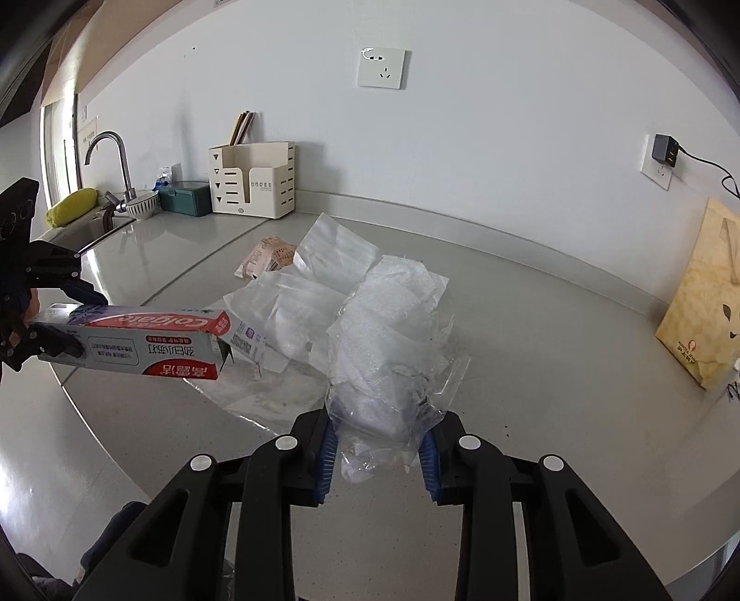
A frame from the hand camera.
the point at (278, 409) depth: 23.1 centimetres
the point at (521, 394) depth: 26.6 centimetres
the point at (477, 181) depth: 47.7 centimetres
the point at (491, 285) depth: 43.7 centimetres
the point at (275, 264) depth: 37.3 centimetres
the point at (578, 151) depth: 36.0 centimetres
